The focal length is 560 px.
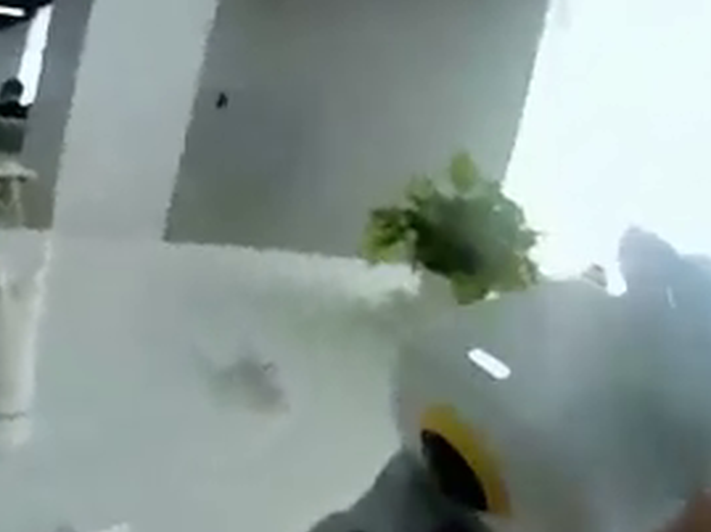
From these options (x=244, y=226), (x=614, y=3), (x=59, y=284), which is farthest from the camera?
(x=244, y=226)

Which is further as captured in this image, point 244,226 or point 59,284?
point 244,226

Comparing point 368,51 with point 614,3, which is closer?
point 614,3

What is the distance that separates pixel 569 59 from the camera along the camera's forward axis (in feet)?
7.84

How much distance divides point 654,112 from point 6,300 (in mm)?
2537

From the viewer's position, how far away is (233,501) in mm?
418

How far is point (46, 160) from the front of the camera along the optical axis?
8.054 ft

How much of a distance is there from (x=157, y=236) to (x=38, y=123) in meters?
0.91

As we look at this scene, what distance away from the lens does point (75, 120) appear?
2354 millimetres

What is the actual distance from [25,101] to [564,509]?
441.3cm

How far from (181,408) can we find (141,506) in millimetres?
170

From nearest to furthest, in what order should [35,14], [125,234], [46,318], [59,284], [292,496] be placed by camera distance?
[292,496] < [46,318] < [59,284] < [125,234] < [35,14]

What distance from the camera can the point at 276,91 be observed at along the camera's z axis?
10.790ft

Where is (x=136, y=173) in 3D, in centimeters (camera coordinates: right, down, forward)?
(-108.2, -50.5, 268.9)

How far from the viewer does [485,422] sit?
10.1cm

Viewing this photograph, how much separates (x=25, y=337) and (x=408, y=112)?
2.66m

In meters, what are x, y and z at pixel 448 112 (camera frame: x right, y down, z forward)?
(0.485, -0.770, 2.720)

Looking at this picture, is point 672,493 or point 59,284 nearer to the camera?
point 672,493

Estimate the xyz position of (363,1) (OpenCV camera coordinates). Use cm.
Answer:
(13.0, -152.0, 298.0)

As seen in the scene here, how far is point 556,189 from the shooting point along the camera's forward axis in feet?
8.01

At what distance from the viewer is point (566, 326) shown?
0.11m

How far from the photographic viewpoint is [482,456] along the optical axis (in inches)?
3.99

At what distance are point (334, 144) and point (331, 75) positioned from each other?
42.0 cm
